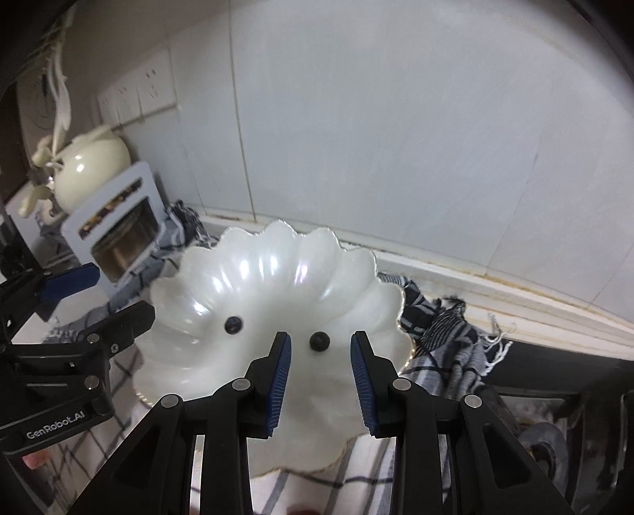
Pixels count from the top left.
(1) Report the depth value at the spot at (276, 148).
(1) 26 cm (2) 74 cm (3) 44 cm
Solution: (1)
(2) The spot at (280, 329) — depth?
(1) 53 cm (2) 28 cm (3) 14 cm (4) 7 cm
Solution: (2)
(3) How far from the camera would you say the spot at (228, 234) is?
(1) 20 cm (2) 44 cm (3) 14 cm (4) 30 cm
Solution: (4)
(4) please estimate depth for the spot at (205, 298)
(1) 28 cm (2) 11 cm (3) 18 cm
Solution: (1)
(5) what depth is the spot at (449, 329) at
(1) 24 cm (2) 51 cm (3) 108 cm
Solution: (1)
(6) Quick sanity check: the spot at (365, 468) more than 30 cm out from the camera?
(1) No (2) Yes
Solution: (1)
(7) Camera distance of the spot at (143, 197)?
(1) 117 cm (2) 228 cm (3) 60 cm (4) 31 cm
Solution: (4)
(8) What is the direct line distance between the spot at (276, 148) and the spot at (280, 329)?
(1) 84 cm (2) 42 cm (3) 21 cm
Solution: (3)
